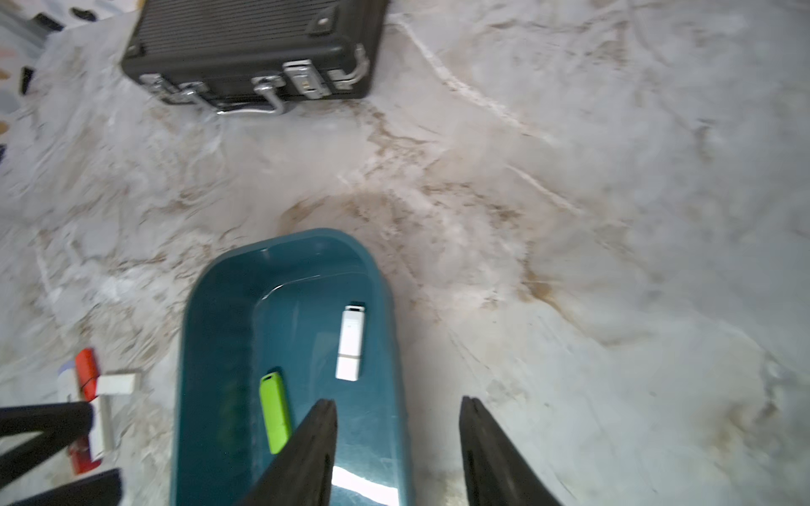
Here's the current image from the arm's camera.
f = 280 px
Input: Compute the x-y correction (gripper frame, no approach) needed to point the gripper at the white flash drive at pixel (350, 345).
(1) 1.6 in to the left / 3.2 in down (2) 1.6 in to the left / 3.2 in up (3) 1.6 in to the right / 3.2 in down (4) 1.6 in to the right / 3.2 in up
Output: (1) 1.6 in to the left / 3.2 in down
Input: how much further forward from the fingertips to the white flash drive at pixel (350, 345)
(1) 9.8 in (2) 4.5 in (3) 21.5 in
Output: (2) 4.5 in
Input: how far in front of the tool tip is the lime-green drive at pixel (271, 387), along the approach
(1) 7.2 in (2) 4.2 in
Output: (2) 4.2 in
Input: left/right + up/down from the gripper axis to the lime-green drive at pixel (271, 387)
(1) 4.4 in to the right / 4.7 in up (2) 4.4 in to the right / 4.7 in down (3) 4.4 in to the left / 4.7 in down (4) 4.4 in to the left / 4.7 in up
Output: (3) 4.4 in to the left / 4.7 in down
